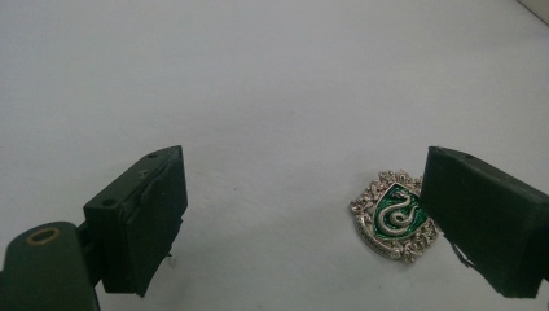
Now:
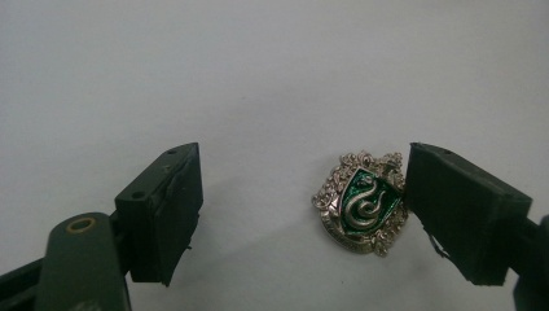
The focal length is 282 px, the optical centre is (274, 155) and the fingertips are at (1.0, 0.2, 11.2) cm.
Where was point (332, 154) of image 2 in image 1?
[370, 167]
